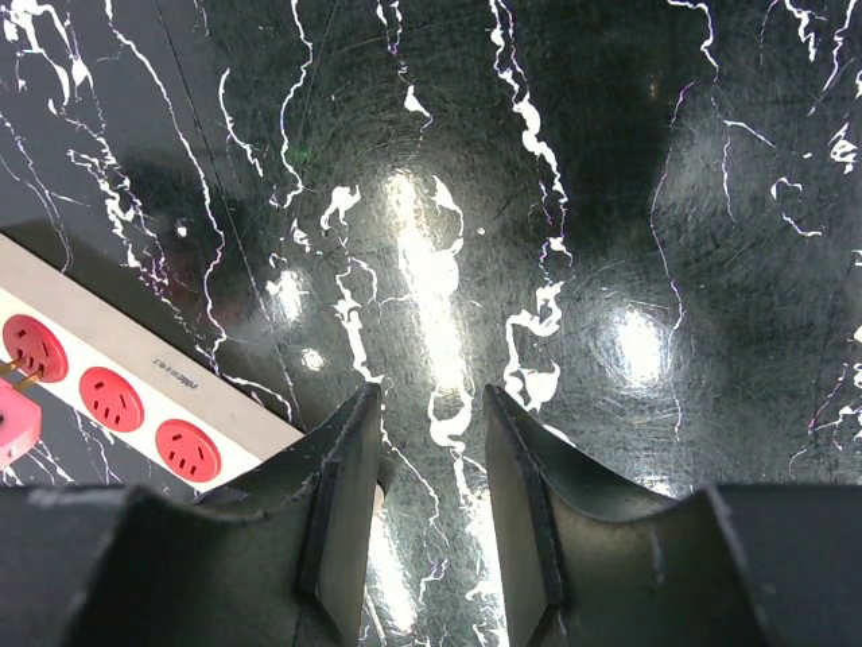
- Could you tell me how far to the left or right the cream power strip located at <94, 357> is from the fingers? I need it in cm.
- Left: 15.8 cm
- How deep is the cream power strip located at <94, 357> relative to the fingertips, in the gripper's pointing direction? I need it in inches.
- Roughly 2.6 in
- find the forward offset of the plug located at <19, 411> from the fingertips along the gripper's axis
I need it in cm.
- Roughly 4.1 cm
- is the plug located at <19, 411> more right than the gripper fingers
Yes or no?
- No
